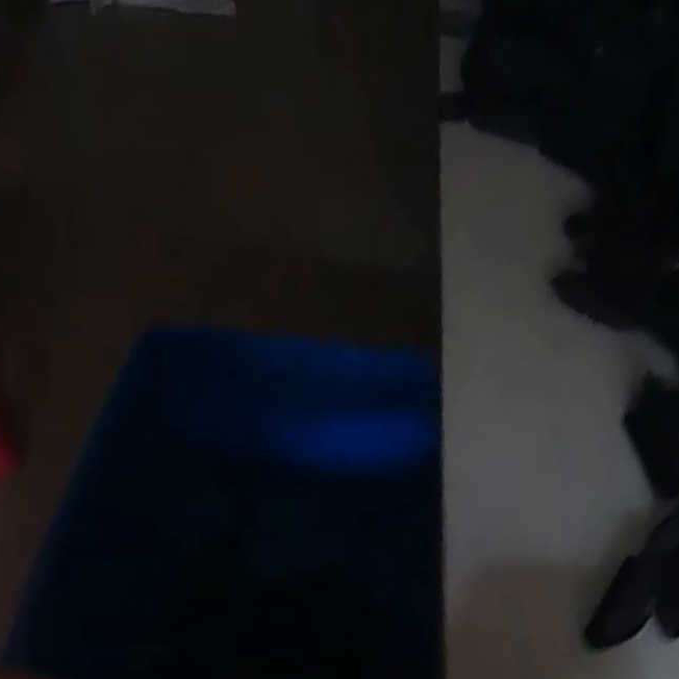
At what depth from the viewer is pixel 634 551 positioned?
1.486 ft

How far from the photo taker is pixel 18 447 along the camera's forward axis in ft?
4.232

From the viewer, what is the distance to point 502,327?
575 millimetres

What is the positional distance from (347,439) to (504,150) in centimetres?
39.0

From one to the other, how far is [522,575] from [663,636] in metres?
0.080

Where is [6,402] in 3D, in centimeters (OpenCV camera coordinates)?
(-53.6, 10.5, 126.2)

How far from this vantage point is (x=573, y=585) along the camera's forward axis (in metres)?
0.436

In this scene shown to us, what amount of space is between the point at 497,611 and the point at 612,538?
0.287ft

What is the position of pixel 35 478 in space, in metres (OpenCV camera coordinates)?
(-0.502, 0.232, 1.281)

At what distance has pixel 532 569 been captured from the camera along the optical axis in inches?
17.50

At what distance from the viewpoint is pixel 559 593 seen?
43.3 centimetres

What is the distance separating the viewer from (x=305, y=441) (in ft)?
3.287

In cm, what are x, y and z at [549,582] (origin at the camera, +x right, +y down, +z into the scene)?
(11.7, 13.7, 43.7)

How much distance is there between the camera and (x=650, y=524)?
467 mm

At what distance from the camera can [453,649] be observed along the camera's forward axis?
1.338ft
